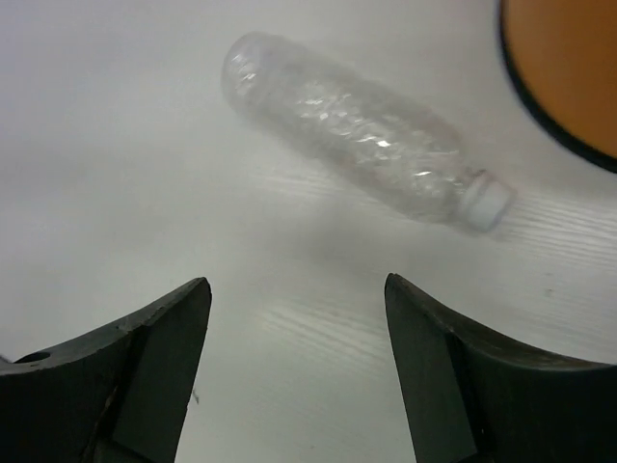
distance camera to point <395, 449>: 0.27 meters
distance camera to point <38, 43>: 0.46 meters
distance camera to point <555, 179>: 0.23 meters
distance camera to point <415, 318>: 0.11 meters
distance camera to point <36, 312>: 0.44 meters
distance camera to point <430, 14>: 0.27 meters
